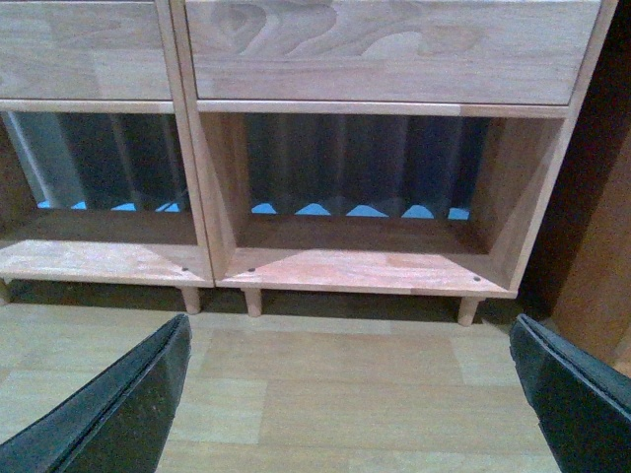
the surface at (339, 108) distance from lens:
58.1cm
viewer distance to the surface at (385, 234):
96.2cm
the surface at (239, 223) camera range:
90.0cm
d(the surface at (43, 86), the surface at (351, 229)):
66.9cm
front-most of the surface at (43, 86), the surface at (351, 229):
the surface at (43, 86)
